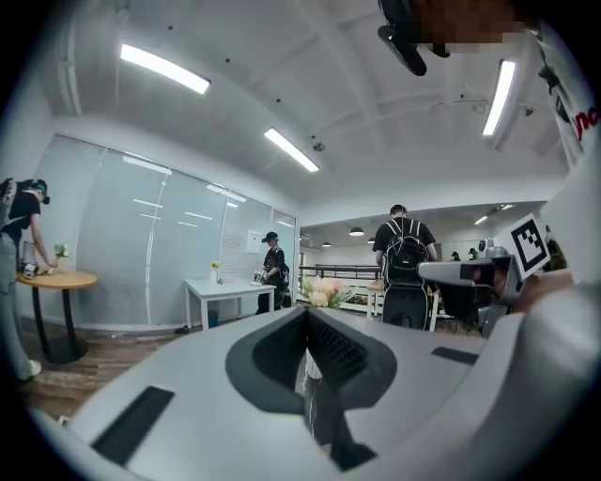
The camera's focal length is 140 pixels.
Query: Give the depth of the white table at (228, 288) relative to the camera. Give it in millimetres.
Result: Approximately 1549 mm
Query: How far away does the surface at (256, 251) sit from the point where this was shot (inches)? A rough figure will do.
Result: Approximately 114 in
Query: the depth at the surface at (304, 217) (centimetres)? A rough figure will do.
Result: Approximately 407 cm
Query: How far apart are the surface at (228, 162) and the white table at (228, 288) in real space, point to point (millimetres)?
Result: Approximately 2359 mm
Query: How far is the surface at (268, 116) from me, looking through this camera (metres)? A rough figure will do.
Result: Approximately 2.03 m
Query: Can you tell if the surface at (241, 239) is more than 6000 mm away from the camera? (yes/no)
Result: No
